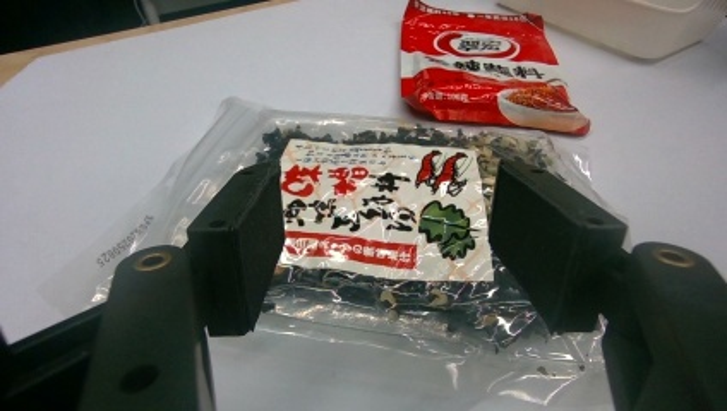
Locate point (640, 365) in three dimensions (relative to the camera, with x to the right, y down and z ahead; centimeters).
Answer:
(4.8, 2.8, 6.4)

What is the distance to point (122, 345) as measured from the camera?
0.179 ft

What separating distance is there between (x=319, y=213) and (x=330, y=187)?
0.021 m

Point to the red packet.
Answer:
[489, 72]

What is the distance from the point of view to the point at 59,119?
0.937ft

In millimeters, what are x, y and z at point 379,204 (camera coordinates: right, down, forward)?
(9, -1, 201)

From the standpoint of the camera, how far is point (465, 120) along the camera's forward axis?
0.954ft

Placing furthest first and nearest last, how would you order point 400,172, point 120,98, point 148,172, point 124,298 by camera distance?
point 120,98 → point 148,172 → point 400,172 → point 124,298

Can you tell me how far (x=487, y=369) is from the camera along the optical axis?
154 mm

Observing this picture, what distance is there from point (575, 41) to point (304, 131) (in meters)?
0.338

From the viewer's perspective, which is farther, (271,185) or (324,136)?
(324,136)

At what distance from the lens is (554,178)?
0.096m

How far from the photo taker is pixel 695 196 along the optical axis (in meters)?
0.243

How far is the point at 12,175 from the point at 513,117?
0.351 metres

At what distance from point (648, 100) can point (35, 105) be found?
0.520 meters

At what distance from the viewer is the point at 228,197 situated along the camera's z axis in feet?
0.289

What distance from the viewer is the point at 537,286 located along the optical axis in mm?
89

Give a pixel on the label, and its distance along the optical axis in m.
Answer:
(386, 213), 0.196 m

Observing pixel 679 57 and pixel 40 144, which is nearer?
pixel 40 144
